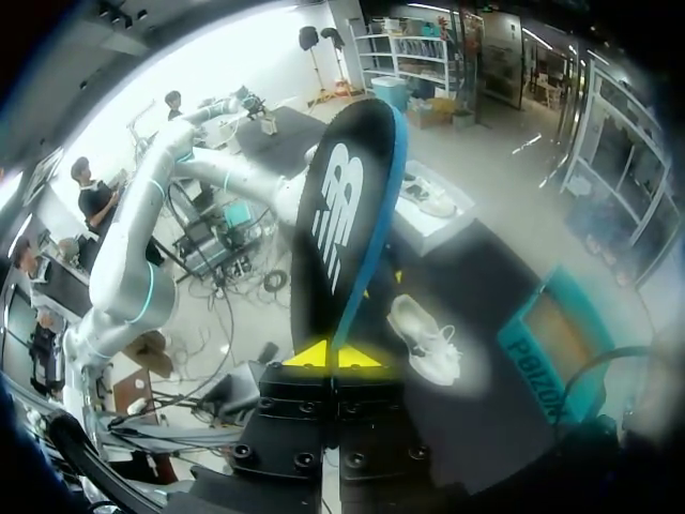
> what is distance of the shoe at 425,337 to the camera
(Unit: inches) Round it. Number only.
20
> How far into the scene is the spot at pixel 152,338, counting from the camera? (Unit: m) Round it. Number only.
1.46
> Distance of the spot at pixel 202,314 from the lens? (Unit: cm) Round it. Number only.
174
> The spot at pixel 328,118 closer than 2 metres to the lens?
no
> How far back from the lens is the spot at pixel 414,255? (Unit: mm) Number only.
749
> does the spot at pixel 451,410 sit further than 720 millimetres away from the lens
no
